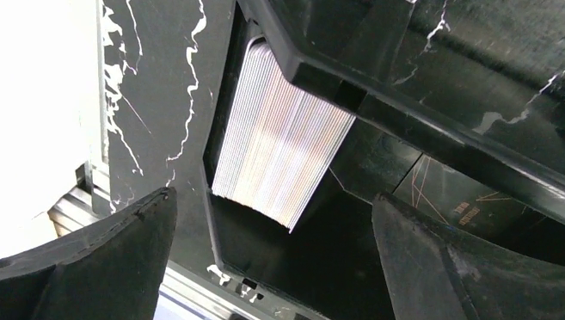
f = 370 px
Operator: What's the distance to the surface at x=175, y=110 from the camera position (cm)? Return JSON.
Robot: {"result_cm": 23.4}
Operator: Which of these two is further from the camera: the surface at x=115, y=134, the surface at x=553, y=256? Return JSON.
Robot: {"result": "surface at x=115, y=134"}
Operator: Estimate the extra distance from the camera to the surface at x=300, y=224 compared with the surface at x=557, y=192. (in cm) Return JSON.
Robot: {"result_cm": 10.6}
Operator: What's the camera's distance to the surface at x=27, y=310 (cm)? Return JSON.
Robot: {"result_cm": 6.3}
Operator: What's the depth to the surface at x=118, y=130 (cm)? Return JSON.
Robot: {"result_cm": 26.9}
